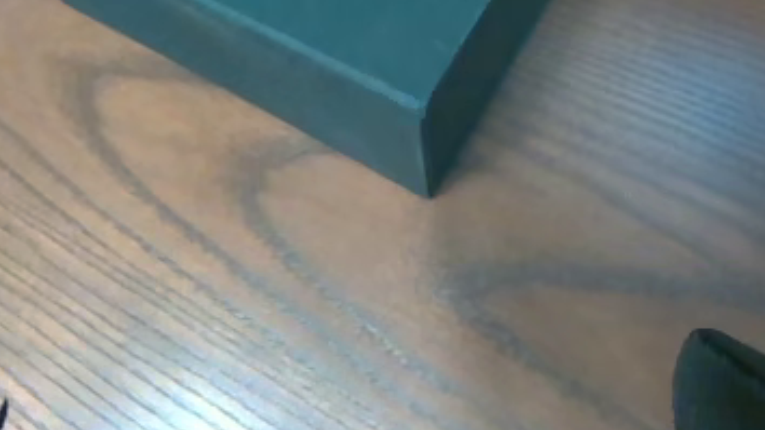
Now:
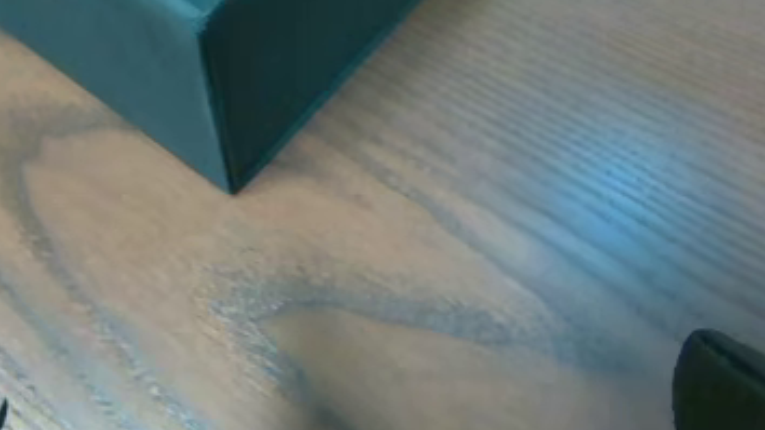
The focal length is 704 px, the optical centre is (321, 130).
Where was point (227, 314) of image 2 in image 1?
[446, 296]
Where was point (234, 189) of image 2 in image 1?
[431, 193]
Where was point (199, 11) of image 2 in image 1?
[419, 102]
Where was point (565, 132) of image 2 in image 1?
[703, 103]
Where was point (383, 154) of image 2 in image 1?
[546, 144]
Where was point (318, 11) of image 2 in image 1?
[489, 54]
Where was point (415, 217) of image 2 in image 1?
[583, 197]
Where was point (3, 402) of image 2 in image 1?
[294, 381]
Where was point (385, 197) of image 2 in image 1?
[555, 183]
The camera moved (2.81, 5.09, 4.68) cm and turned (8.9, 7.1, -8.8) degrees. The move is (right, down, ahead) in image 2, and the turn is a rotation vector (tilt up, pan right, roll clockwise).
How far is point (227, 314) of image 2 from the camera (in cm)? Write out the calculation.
Same point in image 1: (446, 296)
Lens distortion: small
Without the rotation = (446, 296) rotated by (-8.9, -7.1, 8.8) degrees = (325, 425)
Disparity in y = 425 − 314 = 111 px
Pixels from centre = 425 − 130 = 295 px
Depth = (focal length × move down − pixels from centre × move ahead) ÷ disparity = (704 × 5.09 − 295 × 4.68) ÷ 111 = (3583.36 − 1380.6) ÷ 111 = 2202.76 ÷ 111 = 19.8 cm
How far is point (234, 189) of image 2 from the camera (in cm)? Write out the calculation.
Same point in image 1: (431, 193)
Lens distortion: small
Without the rotation = (431, 193) rotated by (-8.9, -7.1, 8.8) degrees = (325, 314)
Disparity in y = 314 − 189 = 125 px
Pixels from centre = 314 − 130 = 184 px
Depth = (focal length × move down − pixels from centre × move ahead) ÷ disparity = (704 × 5.09 − 184 × 4.68) ÷ 125 = (3583.36 − 861.12) ÷ 125 = 2722.24 ÷ 125 = 21.8 cm
